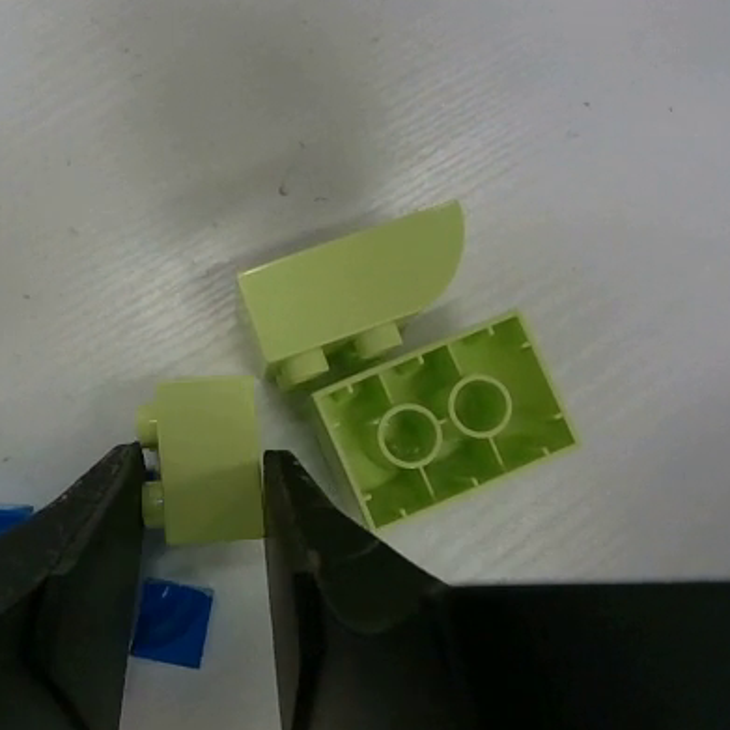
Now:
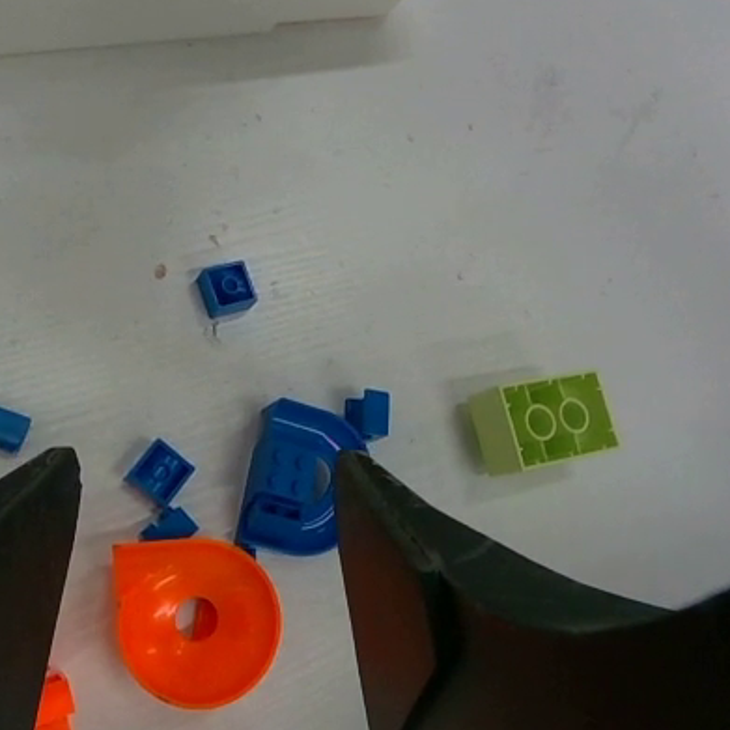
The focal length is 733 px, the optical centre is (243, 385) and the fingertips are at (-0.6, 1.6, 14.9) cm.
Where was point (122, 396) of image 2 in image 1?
out of view
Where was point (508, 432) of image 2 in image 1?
[341, 472]
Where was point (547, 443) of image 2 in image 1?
[429, 470]
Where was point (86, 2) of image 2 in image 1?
out of view
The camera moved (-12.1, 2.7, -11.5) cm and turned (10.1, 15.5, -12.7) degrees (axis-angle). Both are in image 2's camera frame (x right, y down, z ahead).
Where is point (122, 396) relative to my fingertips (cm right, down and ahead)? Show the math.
In image 1: out of view, so can't triangulate
Depth ≈ 24.1 cm
Right of the camera = (x − centre x) × depth / focal length = (122 − 243) × 24.1 / 733 = -4.0 cm
Down from the camera = (y − centre y) × depth / focal length = (396 − 385) × 24.1 / 733 = 0.4 cm
From the fingertips = (right, down, depth) − fingertips = (-4.0, 0.4, 24.1) − (-0.6, 1.6, 14.9) = (-3.4, -1.2, 9.2) cm
Would the fingertips close on that exact spot? no
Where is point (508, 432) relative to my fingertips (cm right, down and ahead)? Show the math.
In image 1: (341, 472)
Lens distortion: small
With the camera's turn undone = (341, 472) rotated by (-10.1, -15.5, 12.7) degrees = (105, 606)
Shift in x = 105 − 508 = -403 px
Pixels from centre = 105 − 243 = -138 px
Depth = (focal length × move right − pixels from centre × move ahead) / shift = (733 × (-12.1) − (-138) × (-11.5)) / (-403) = (-8869.3 − 1587) / (-403) = -10456.3 / (-403) = 25.9 cm
Right of the camera = (x − centre x) × depth / focal length = (508 − 243) × 25.9 / 733 = 9.4 cm
Down from the camera = (y − centre y) × depth / focal length = (432 − 385) × 25.9 / 733 = 1.7 cm
From the fingertips = (right, down, depth) − fingertips = (9.4, 1.7, 25.9) − (-0.6, 1.6, 14.9) = (10.0, 0.1, 11.0) cm
Would the fingertips close on that exact spot? no
